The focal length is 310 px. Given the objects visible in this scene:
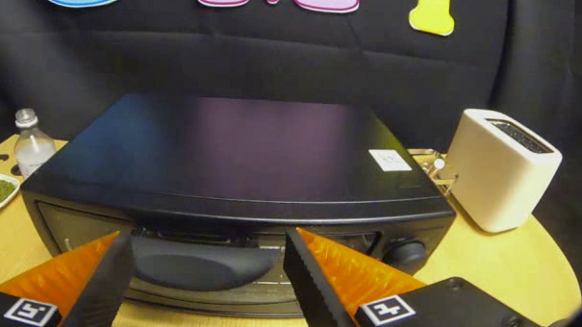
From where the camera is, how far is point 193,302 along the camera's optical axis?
0.262 meters

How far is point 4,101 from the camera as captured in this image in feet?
1.699

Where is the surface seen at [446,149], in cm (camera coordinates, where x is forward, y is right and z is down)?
(87.9, 48.0, -2.4)

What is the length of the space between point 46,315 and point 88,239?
0.162 metres

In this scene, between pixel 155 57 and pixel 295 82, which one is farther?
pixel 295 82

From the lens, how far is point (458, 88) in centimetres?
77.2

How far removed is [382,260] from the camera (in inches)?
9.03

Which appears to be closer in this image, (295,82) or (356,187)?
(356,187)

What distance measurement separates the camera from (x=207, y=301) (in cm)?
25.8

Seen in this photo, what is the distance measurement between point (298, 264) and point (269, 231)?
2.48 inches

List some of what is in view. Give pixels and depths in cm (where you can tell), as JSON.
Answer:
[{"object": "clear water bottle", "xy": [32, 142]}, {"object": "control knob", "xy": [408, 252], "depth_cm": 21.8}, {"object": "black toaster oven", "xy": [238, 163], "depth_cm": 23.9}, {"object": "wide dark handle", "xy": [191, 262], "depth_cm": 16.7}, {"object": "white slot toaster", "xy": [502, 168]}]

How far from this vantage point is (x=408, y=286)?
103mm

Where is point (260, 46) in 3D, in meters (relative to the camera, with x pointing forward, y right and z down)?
(0.603, -0.056, -0.272)

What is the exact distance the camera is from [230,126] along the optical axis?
0.965 ft

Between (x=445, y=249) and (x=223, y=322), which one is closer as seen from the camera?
(x=223, y=322)

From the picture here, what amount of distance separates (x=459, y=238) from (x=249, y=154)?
38.8 centimetres

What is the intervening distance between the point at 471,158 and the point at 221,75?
20.76 inches

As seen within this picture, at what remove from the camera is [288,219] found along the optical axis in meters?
0.193
